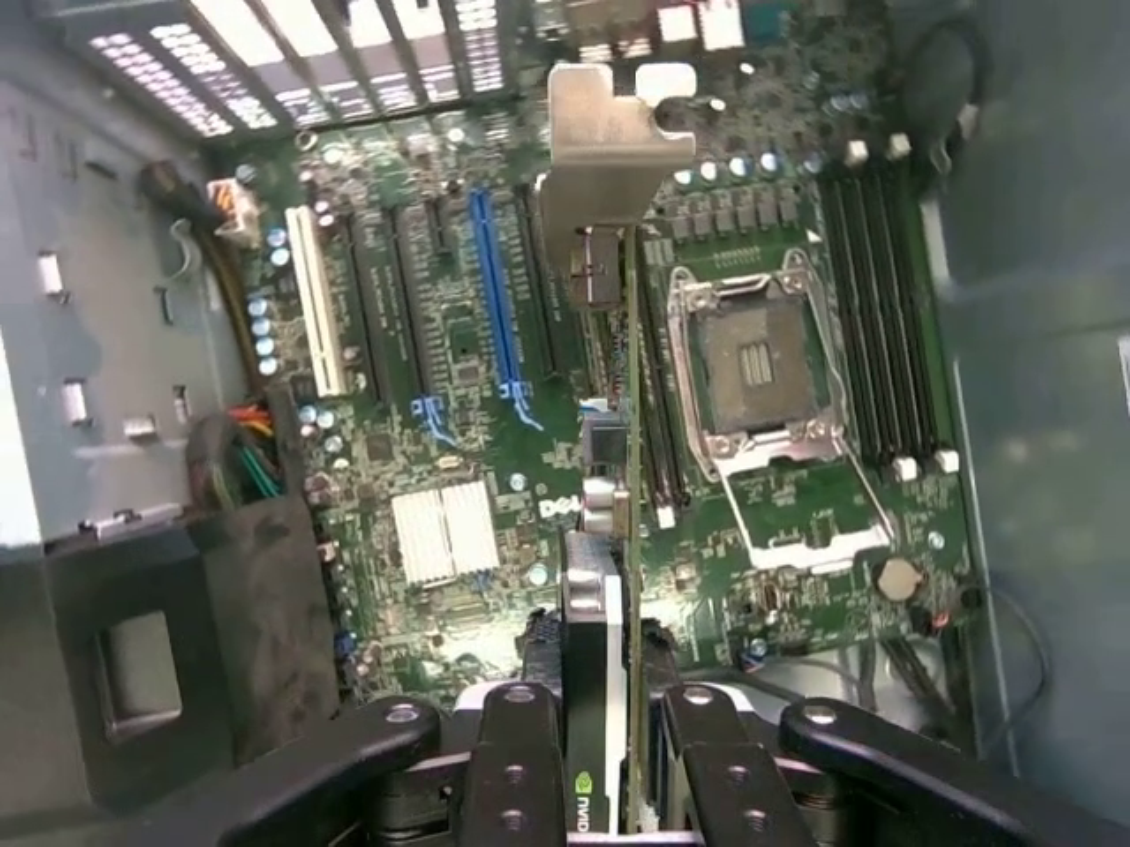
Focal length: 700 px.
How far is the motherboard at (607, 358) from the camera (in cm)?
33.1
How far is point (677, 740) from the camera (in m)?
0.095
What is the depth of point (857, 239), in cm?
32.9
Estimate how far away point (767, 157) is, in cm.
32.0
